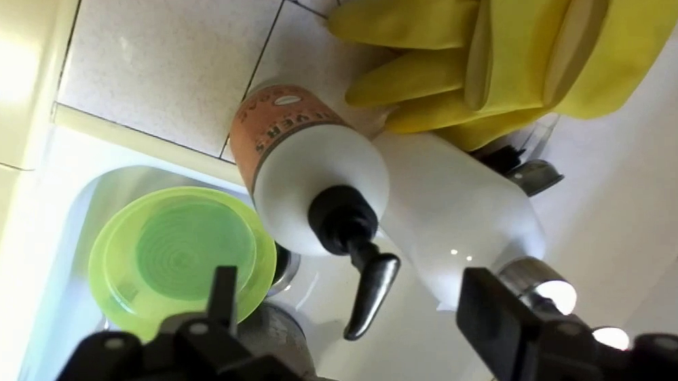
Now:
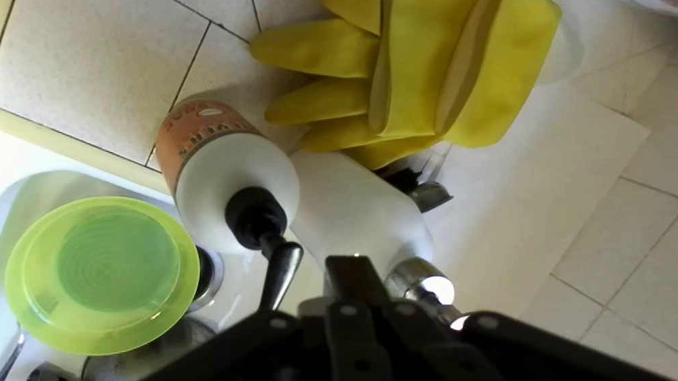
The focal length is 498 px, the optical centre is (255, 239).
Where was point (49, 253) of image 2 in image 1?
[128, 244]
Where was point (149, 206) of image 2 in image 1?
[224, 195]
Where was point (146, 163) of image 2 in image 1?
[220, 155]
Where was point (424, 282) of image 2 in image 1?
[539, 287]
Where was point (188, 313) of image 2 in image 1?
[266, 298]
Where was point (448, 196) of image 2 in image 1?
[558, 176]
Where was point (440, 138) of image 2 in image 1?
[549, 110]
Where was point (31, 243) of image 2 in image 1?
[111, 235]
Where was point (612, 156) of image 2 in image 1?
out of view
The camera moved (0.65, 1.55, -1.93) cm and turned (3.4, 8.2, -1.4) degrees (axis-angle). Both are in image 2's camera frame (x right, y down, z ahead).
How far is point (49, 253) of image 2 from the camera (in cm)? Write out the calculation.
Match in image 1: (128, 244)
Lens distortion: small
Without the rotation = (128, 244) rotated by (-3.4, -8.2, 1.4) degrees = (48, 270)
Parallax in y = 270 - 253 = 17 px
Pixels from centre = 270 - 239 = 31 px
Depth = (focal length * move down - pixels from centre * move ahead) / parallax = (498 * 1.55 - 31 * (-1.93)) / 17 = (771.9 - (-59.83)) / 17 = 831.73 / 17 = 48.9 cm
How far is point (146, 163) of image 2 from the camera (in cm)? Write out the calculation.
Match in image 1: (220, 155)
Lens distortion: small
Without the rotation = (220, 155) rotated by (-3.4, -8.2, 1.4) degrees = (149, 182)
Parallax in y = 182 - 163 = 19 px
Pixels from centre = 182 - 239 = -57 px
Depth = (focal length * move down - pixels from centre * move ahead) / parallax = (498 * 1.55 - (-57) * (-1.93)) / 19 = (771.9 - 110.01) / 19 = 661.89 / 19 = 34.8 cm
